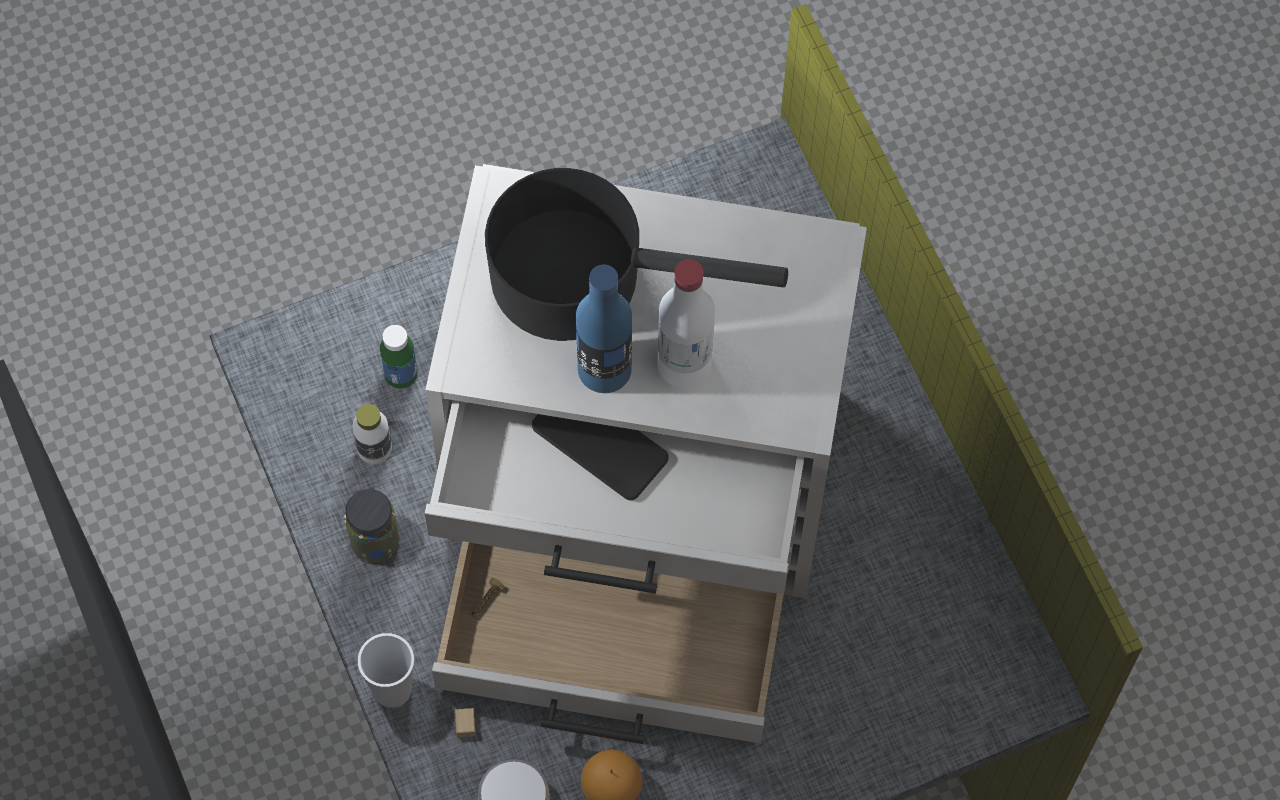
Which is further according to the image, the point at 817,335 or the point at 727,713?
the point at 727,713

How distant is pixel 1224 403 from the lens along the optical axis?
4.668 meters

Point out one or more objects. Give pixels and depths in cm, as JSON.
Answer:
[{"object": "bottle", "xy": [686, 328], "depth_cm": 315.3}, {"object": "cup", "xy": [387, 668], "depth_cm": 362.1}]

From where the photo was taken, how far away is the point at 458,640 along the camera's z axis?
3.634 metres

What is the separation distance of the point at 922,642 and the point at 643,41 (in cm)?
158.5

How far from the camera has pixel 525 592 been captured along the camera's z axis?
3.659 metres

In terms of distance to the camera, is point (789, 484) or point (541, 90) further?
point (541, 90)

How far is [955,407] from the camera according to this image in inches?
145.01

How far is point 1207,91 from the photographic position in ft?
16.049

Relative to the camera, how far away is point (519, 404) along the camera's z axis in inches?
129.06

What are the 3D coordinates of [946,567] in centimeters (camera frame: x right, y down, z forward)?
(38.1, 20.8, 369.7)

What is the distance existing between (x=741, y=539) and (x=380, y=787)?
128.1cm

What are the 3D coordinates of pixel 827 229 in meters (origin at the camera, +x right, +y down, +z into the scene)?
(0.212, -0.193, 3.367)

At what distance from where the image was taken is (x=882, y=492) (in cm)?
373.7

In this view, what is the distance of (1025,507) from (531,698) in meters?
0.636

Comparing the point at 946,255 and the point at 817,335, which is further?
the point at 946,255

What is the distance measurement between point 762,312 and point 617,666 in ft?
1.779

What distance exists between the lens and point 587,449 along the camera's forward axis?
10.962 ft
